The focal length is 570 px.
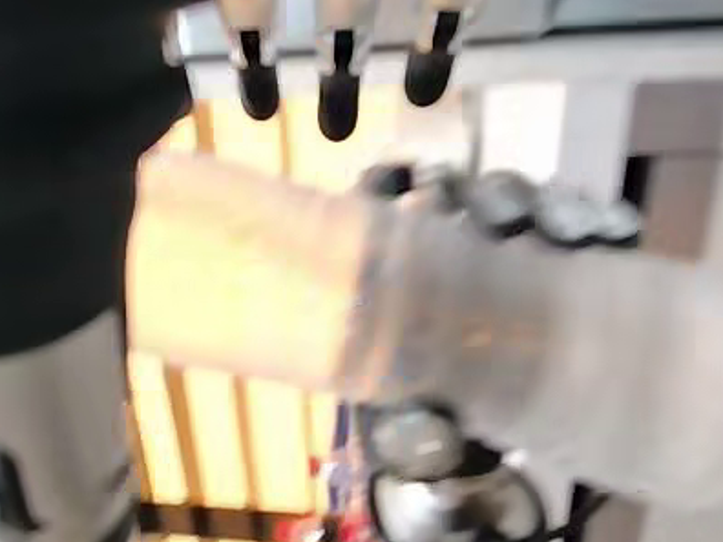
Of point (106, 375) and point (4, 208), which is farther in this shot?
point (106, 375)

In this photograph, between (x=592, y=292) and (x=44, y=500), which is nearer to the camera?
(x=44, y=500)

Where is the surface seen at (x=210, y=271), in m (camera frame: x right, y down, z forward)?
(-0.047, 0.000, 0.176)

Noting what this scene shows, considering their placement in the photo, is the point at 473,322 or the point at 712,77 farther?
the point at 712,77

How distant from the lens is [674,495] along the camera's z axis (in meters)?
0.20

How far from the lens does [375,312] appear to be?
0.18m

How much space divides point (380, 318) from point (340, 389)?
30 millimetres

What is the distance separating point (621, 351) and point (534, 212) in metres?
0.06

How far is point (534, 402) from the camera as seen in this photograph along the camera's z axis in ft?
0.63

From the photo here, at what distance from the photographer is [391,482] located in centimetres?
25.0

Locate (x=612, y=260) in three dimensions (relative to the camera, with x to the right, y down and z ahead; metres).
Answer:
(0.078, -0.004, 0.200)

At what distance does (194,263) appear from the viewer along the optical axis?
17.5cm

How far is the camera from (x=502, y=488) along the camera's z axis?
0.826 feet

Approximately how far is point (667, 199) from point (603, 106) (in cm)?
8.9

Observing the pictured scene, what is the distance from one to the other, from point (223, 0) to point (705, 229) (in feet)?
1.42

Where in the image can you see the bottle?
[524, 342]

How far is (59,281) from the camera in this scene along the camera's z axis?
0.06m

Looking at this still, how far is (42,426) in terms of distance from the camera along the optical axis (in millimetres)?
70
